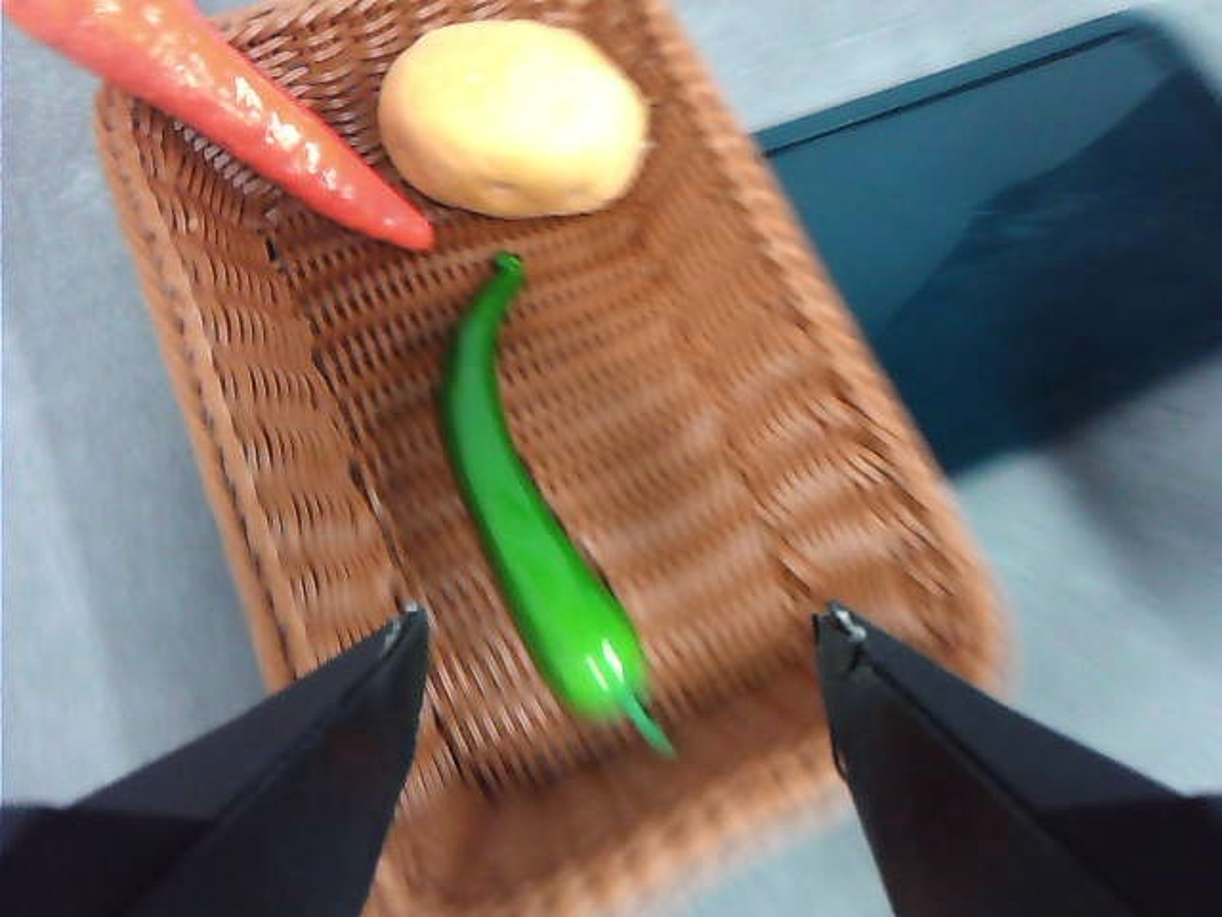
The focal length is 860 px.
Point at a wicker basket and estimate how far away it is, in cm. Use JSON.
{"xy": [802, 497], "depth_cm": 29.3}
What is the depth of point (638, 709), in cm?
25.9
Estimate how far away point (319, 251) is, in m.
0.322
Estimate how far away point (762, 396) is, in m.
0.299
